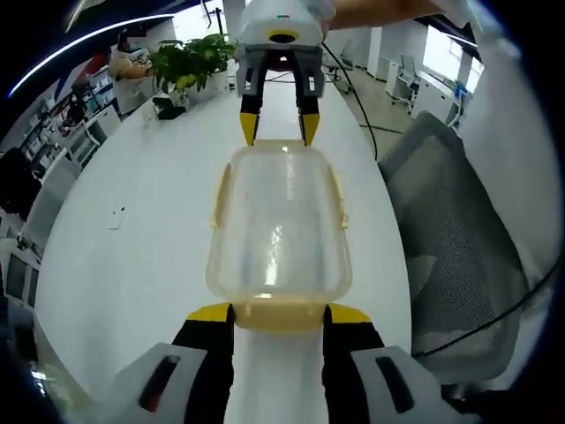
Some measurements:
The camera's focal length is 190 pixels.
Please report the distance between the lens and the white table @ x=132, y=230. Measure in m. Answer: about 0.299 meters
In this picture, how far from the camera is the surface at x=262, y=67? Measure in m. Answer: about 0.153 meters
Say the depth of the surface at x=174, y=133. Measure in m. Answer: about 0.482 meters
